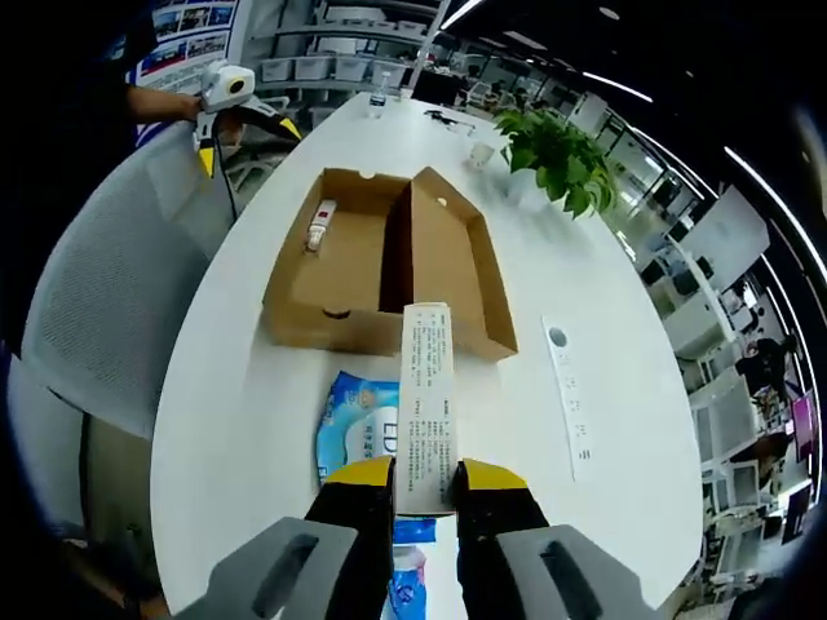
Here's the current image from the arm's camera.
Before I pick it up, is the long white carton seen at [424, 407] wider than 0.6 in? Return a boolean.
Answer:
true
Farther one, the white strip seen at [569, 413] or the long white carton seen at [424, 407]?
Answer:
the white strip
